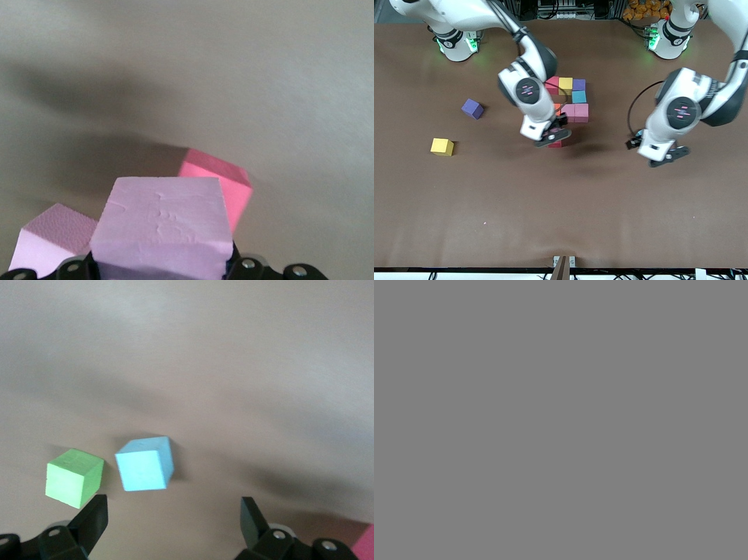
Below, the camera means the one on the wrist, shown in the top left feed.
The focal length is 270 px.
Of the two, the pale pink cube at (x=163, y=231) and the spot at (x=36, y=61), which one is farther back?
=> the spot at (x=36, y=61)
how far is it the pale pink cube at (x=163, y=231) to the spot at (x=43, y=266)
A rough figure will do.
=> around 20 cm
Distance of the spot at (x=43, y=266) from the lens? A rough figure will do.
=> around 25 cm
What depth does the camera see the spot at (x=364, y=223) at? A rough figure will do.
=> around 27 cm
